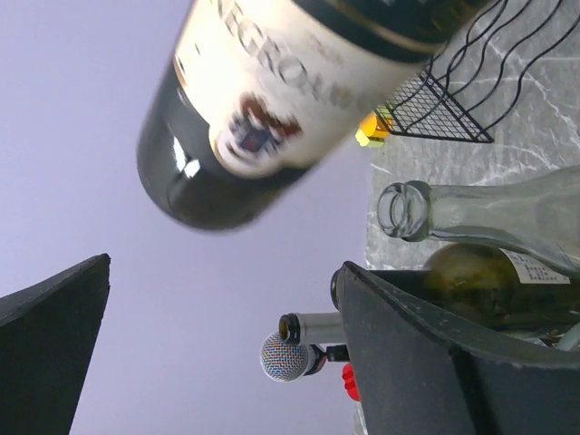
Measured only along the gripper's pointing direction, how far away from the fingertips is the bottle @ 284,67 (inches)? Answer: The bottle @ 284,67 is 1.0 inches ahead.
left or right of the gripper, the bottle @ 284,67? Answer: right
